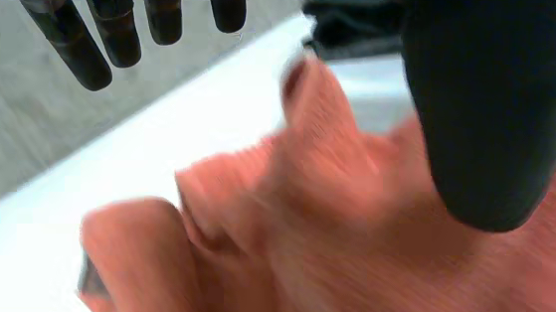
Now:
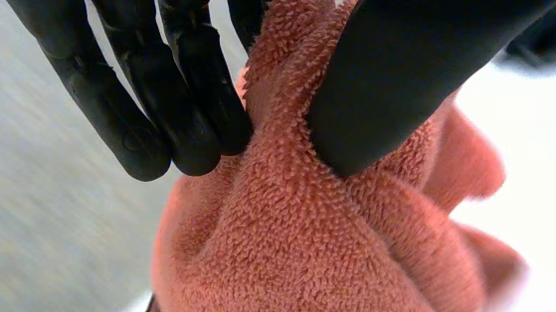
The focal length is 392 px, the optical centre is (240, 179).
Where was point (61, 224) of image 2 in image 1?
out of view
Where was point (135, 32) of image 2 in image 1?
moved
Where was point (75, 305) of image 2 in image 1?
out of view
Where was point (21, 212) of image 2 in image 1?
out of view
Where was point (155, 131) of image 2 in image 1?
moved
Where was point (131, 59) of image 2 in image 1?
moved
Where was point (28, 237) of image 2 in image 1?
out of view
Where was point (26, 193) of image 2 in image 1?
out of view
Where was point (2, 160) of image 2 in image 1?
out of view
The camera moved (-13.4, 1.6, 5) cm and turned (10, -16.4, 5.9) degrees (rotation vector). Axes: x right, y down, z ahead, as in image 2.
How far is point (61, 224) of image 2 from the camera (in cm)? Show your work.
Same point in image 1: out of view, so can't triangulate
Depth by eye ≈ 55.2 cm
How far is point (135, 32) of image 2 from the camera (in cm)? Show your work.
Same point in image 1: it moved, so can't triangulate
Depth by eye ≈ 12.1 cm
